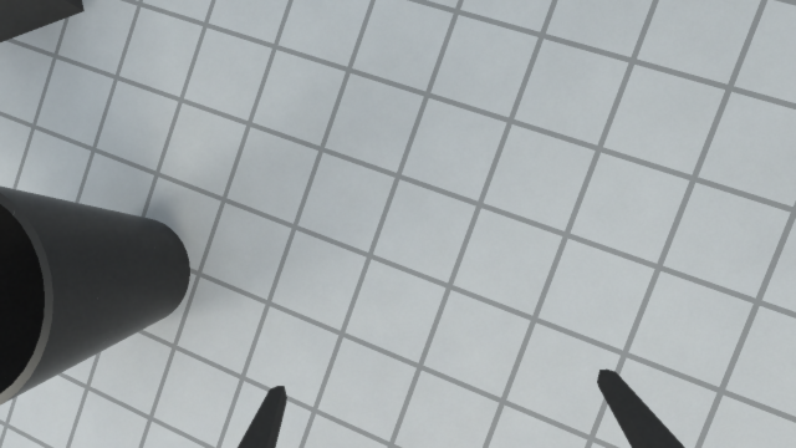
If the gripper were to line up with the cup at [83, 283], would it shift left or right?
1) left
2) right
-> 1)
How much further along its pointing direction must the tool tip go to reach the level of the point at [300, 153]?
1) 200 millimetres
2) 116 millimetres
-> 2)
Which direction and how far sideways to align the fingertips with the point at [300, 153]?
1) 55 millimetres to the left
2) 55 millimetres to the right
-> 1)
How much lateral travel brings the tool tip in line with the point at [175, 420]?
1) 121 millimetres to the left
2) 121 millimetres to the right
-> 1)
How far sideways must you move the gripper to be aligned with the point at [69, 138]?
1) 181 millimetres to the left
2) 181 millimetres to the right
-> 1)
